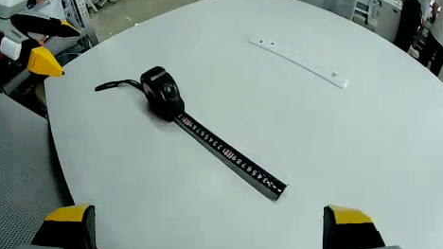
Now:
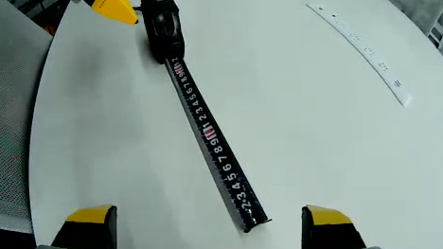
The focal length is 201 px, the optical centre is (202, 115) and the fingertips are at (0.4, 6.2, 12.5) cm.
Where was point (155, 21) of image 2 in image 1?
[164, 92]
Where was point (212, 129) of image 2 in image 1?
[229, 151]
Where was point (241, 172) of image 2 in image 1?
[259, 167]
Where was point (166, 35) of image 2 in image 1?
[172, 100]
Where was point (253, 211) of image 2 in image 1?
[276, 185]
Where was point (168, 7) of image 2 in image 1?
[167, 79]
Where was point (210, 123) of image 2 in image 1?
[227, 148]
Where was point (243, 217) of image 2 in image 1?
[272, 190]
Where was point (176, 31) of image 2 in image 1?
[178, 95]
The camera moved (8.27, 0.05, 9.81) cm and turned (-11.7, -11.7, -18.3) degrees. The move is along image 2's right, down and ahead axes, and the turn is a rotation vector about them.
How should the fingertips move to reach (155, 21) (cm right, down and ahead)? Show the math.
In image 1: (164, 92)
Lens distortion: noticeable, but triangulation still works here
Corrected for the turn = (164, 92) rotated by (11.7, 11.7, 18.3) degrees = (220, 45)
Disparity in x = 220 - 155 = 65 px
Pixels from centre = 220 - 202 = 18 px
Depth = (focal length * move right - pixels from centre * move ahead) / disparity = (201 * 8.27 - 18 * 9.81) / 65 = (1662.27 - 176.58) / 65 = 1485.69 / 65 = 22.9 cm
Right of the camera ~ -5.9 cm
Down from the camera ~ -11.9 cm
From the fingertips = (right, down, depth) - fingertips = (-5.9, -11.9, 22.9) - (0.4, 6.2, 12.5) = (-6.3, -18.1, 10.4) cm
Would the fingertips close on that exact spot? no
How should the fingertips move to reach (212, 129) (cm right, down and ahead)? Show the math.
In image 1: (229, 151)
Lens distortion: small
Corrected for the turn = (229, 151) rotated by (11.7, 11.7, 18.3) degrees = (264, 124)
Disparity in x = 264 - 212 = 52 px
Pixels from centre = 264 - 202 = 62 px
Depth = (focal length * move right - pixels from centre * move ahead) / disparity = (201 * 8.27 - 62 * 9.81) / 52 = (1662.27 - 608.22) / 52 = 1054.05 / 52 = 20.3 cm
Right of the camera = (x - centre x) * depth / focal length = (212 - 202) * 20.3 / 201 = 1.0 cm
Down from the camera = (y - centre y) * depth / focal length = (129 - 115) * 20.3 / 201 = 1.4 cm
From the fingertips = (right, down, depth) - fingertips = (1.0, 1.4, 20.3) - (0.4, 6.2, 12.5) = (0.6, -4.8, 7.8) cm
Would the fingertips close on that exact spot? no
